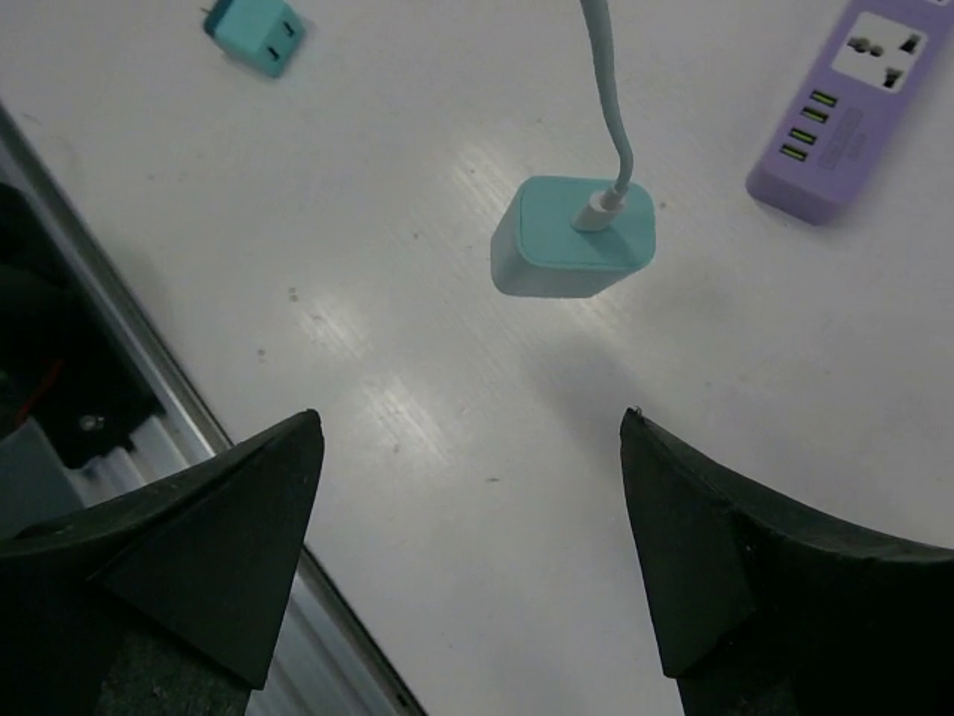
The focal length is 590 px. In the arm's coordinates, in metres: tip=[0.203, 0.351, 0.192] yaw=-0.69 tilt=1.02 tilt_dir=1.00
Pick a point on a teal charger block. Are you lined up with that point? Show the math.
Teal charger block: pixel (541, 260)
Where the gripper would land if lowered vertically: (544, 430)
Offset right in the picture ~ 0.016 m
Offset up in the picture ~ 0.052 m
Picture right, in the arm's axes = (cos(yaw), sin(yaw)) = (cos(-0.69), sin(-0.69)) = (0.771, -0.637)
Picture up, in the arm's axes = (-sin(yaw), cos(yaw)) = (0.637, 0.771)
Move = offset right * picture right + offset up * picture up = 0.016 * (0.771, -0.637) + 0.052 * (0.637, 0.771) = (0.045, 0.030) m
Target = tip + move = (0.203, 0.351) + (0.045, 0.030) = (0.248, 0.381) m
Distance to move = sqrt(0.045**2 + 0.030**2) = 0.054 m
Lined up (within 0.02 m)? 0.054 >= 0.02, so no
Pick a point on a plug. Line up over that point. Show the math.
Plug: pixel (260, 33)
Where the gripper would land if lowered vertically: (544, 430)
Offset right in the picture ~ -0.167 m
Offset up in the picture ~ 0.239 m
Picture right, in the arm's axes = (cos(yaw), sin(yaw)) = (cos(-0.69), sin(-0.69)) = (0.771, -0.637)
Picture up, in the arm's axes = (-sin(yaw), cos(yaw)) = (0.637, 0.771)
Move = offset right * picture right + offset up * picture up = -0.167 * (0.771, -0.637) + 0.239 * (0.637, 0.771) = (0.023, 0.291) m
Target = tip + move = (0.203, 0.351) + (0.023, 0.291) = (0.226, 0.642) m
Distance to move = sqrt(0.023**2 + 0.291**2) = 0.292 m
Lined up to begin with (within 0.02 m)? 0.292 >= 0.02, so no
